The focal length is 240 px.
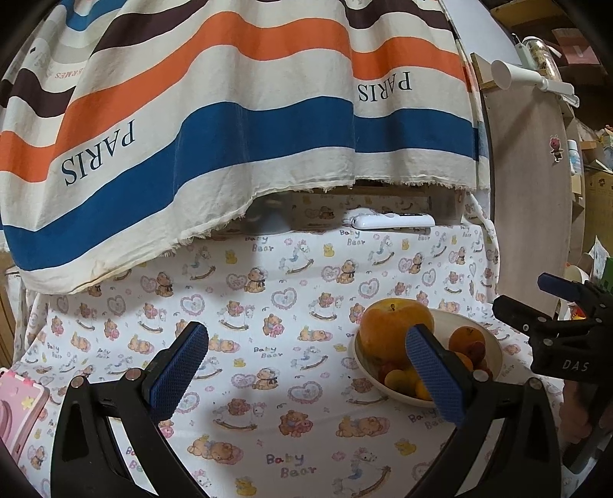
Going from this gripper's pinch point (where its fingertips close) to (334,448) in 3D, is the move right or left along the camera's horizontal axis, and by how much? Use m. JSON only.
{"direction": "right", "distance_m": 0.025}

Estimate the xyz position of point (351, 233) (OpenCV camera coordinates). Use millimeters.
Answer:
(67, -33, 335)

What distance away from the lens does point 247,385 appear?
227 mm

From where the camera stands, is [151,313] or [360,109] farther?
[360,109]

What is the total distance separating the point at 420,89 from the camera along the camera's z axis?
0.254m

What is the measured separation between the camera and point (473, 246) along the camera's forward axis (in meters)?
0.406

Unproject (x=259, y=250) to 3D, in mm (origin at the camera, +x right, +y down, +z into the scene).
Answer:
(-59, -7, 304)

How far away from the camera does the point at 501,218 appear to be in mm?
375

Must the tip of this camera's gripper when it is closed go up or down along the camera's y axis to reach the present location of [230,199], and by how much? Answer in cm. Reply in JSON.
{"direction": "up", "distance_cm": 8.4}

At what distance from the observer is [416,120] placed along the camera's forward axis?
27.5 centimetres

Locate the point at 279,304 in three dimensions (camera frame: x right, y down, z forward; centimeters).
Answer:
(-3.6, 7.0, 33.0)

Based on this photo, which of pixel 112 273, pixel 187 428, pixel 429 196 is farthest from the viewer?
pixel 429 196

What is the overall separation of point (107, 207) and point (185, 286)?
0.152 metres

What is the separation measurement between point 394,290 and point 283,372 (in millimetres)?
225

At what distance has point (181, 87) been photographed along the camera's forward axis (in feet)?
0.591

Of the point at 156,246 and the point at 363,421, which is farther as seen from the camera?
the point at 156,246

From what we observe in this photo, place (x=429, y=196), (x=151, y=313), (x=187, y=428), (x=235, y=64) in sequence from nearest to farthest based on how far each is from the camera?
1. (x=187, y=428)
2. (x=235, y=64)
3. (x=151, y=313)
4. (x=429, y=196)

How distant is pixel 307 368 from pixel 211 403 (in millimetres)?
120

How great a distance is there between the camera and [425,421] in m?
0.158

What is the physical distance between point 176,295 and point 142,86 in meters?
0.292

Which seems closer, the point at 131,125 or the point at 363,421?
the point at 363,421

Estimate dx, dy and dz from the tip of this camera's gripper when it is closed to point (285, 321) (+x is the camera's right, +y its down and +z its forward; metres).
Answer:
(-0.029, 0.061, 0.202)

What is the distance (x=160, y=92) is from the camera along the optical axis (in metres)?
0.188

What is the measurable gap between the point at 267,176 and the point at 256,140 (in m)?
0.047

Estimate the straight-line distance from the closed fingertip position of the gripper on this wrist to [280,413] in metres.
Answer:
0.133

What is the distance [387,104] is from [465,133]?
13.8cm

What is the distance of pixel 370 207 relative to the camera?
0.463 metres
